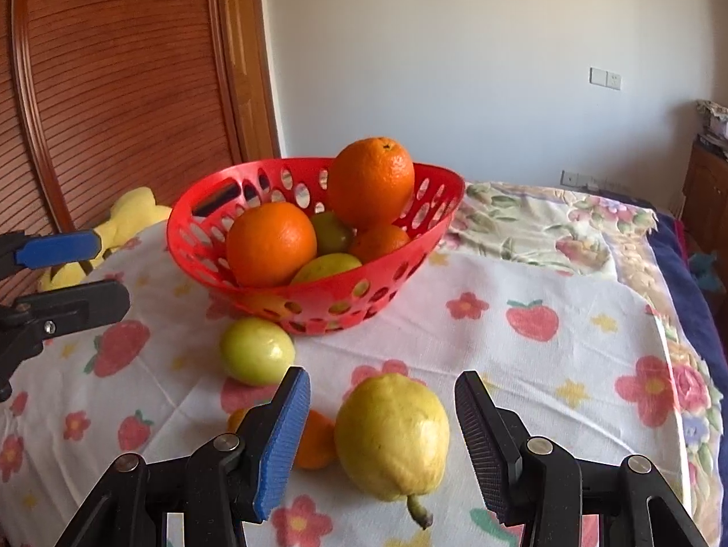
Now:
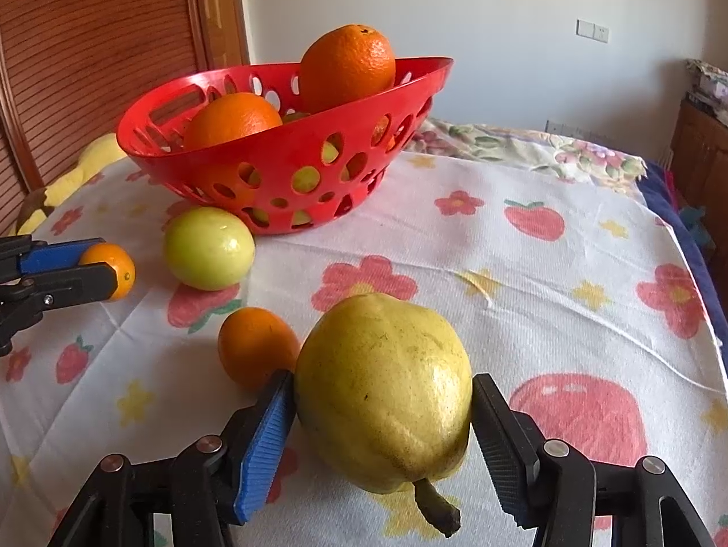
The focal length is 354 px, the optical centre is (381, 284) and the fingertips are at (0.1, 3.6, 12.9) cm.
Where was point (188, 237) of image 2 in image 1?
[241, 349]
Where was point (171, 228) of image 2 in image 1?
[225, 337]
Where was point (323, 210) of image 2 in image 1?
[352, 320]
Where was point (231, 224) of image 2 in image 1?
[276, 337]
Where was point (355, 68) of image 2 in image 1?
[378, 186]
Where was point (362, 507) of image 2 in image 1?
out of view
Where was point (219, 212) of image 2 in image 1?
[264, 323]
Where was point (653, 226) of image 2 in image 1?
[642, 316]
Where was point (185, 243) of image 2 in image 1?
[238, 354]
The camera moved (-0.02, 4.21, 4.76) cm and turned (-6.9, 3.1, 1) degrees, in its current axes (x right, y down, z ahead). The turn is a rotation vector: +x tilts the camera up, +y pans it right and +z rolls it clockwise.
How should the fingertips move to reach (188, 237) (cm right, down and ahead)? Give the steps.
In image 1: (241, 349)
Lens distortion: too large to triangulate
Estimated depth ≈ 16.7 cm
Right of the camera ≈ -10.3 cm
Down from the camera ≈ -2.5 cm
Offset = (right, down, depth) - fingertips = (-10.3, -2.5, 16.7) - (0.1, 3.6, 12.9) = (-10.4, -6.1, 3.8) cm
Between the fingers? no
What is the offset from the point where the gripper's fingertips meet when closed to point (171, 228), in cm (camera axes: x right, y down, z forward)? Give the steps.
In image 1: (225, 337)
Lens distortion: too large to triangulate
Estimated depth ≈ 17.2 cm
Right of the camera ≈ -11.8 cm
Down from the camera ≈ -3.1 cm
Offset = (right, down, depth) - fingertips = (-11.8, -3.1, 17.2) - (0.1, 3.6, 12.9) = (-11.9, -6.7, 4.3) cm
Between the fingers? no
